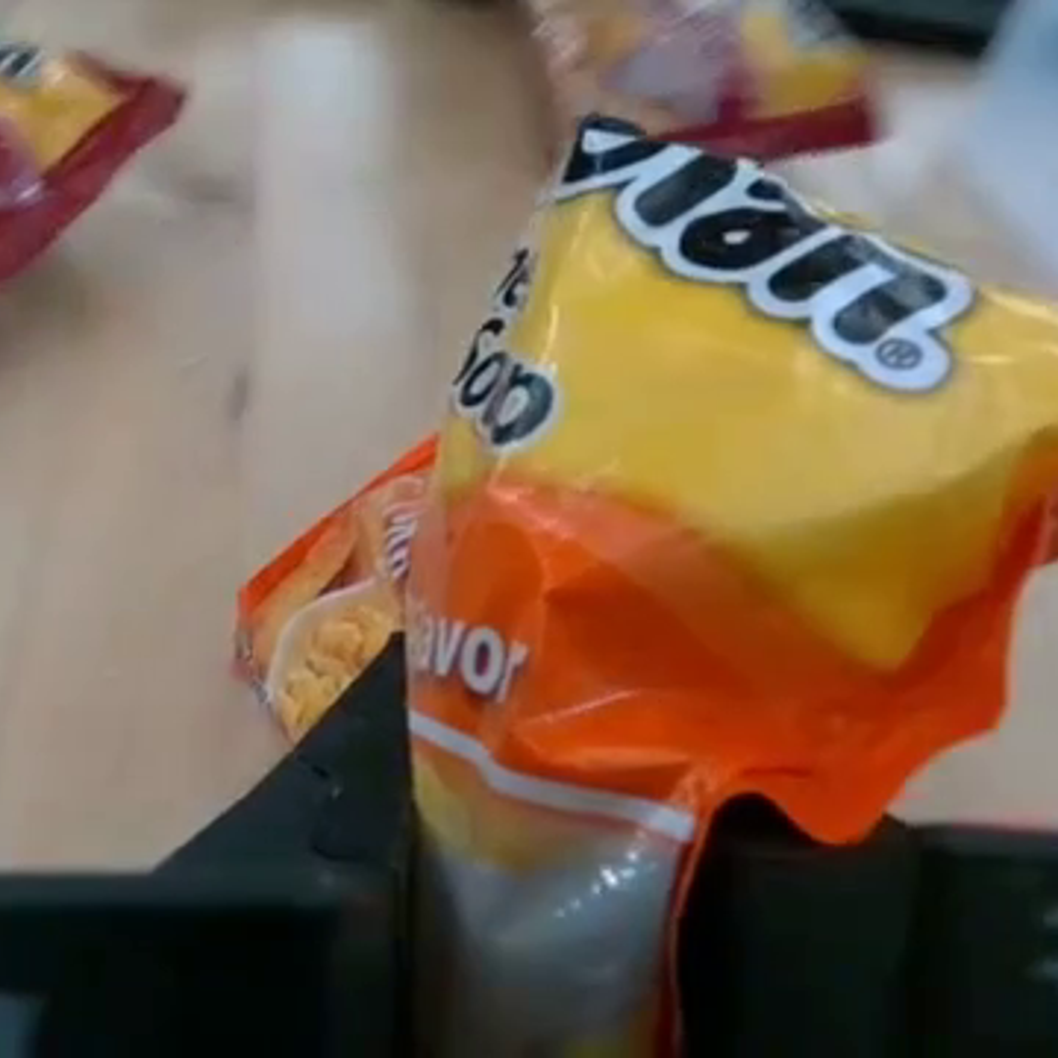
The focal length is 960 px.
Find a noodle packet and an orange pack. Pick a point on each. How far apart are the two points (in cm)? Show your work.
Noodle packet: at (736, 74), depth: about 32.9 cm
Orange pack: at (789, 436), depth: about 6.5 cm
Offset in the image plane: about 17.7 cm
Depth offset = 32.9 - 6.5 = 26.4 cm
Total distance = sqrt(offset in the image plane^2 + depth offset^2) = sqrt(17.7^2 + 26.4^2) = 31.8 cm
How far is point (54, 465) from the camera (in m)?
0.218
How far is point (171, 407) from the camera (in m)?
0.236
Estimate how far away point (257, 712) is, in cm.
18.8
